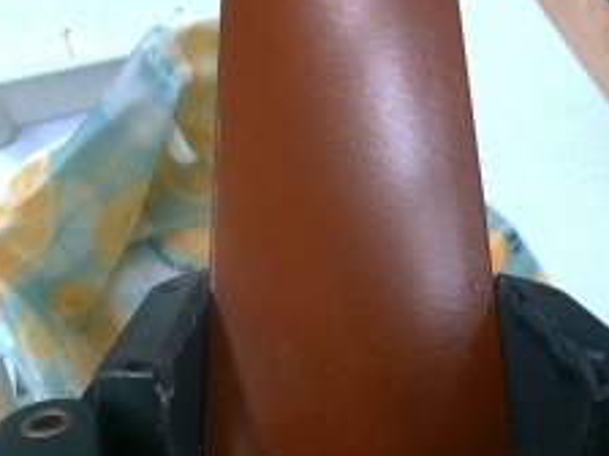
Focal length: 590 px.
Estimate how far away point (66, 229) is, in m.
0.207
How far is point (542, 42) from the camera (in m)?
0.365
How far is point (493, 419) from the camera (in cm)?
8.5
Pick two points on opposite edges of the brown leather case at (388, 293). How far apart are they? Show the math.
True size ≈ 4.3 cm
Edges: (213, 293), (490, 293)
Size in pixels = 490 - 213 = 277 px
